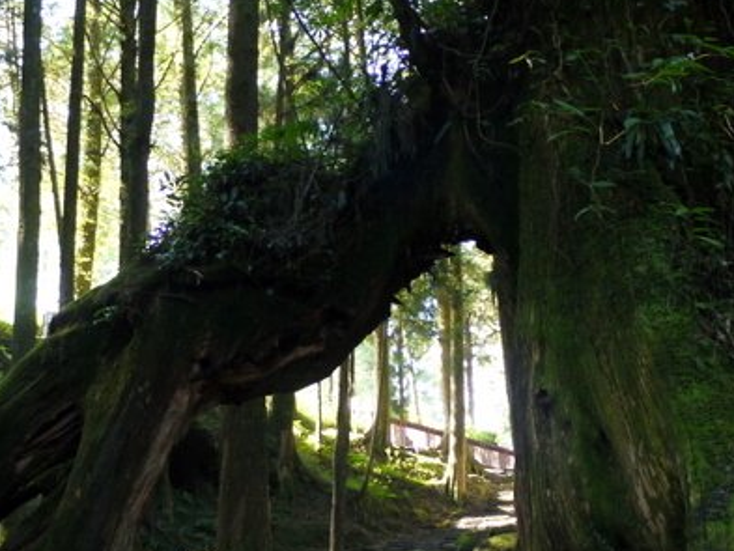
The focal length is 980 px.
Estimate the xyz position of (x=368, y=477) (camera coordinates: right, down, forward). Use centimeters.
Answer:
(4, 326, 1577)

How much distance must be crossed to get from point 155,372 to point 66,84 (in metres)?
13.5

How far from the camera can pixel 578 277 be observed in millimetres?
3779

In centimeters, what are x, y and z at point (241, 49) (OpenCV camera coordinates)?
(-120, -219, 962)

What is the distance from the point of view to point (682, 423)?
3005mm

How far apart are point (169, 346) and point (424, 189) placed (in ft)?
5.02

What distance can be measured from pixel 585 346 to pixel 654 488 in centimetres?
64

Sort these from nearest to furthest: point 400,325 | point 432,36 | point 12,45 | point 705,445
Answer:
point 705,445
point 432,36
point 12,45
point 400,325

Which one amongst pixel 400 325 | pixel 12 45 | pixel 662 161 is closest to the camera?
pixel 662 161

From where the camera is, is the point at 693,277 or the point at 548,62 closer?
the point at 693,277

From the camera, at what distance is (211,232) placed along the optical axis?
5211 millimetres

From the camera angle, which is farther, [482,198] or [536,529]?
[482,198]

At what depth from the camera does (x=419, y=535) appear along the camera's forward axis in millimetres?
16705

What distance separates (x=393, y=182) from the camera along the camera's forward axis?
202 inches

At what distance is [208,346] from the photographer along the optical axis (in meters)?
5.06

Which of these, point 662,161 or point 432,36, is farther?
point 432,36

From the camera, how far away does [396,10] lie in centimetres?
445

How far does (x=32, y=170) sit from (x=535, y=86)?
20.1 ft

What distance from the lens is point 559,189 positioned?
3980mm

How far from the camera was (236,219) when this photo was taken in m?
5.22

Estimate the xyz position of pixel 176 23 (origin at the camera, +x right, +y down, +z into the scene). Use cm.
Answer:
(-307, -410, 1619)

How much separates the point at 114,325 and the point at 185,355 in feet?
1.54

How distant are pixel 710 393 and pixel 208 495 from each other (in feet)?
37.3
